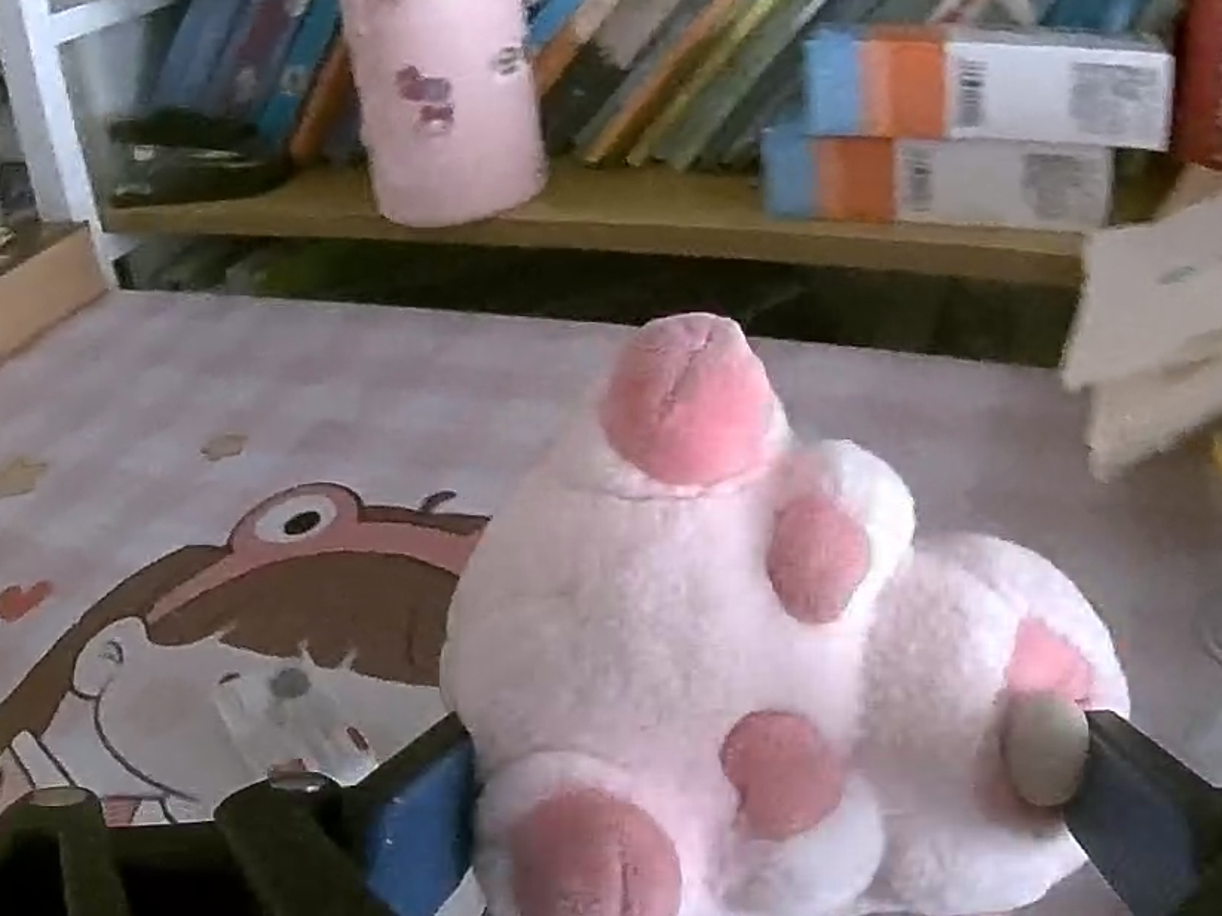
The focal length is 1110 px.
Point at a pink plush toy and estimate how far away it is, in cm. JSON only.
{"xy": [741, 705], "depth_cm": 12.0}
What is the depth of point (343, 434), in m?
0.421
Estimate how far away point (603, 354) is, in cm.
46.5
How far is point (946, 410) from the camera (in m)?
0.410
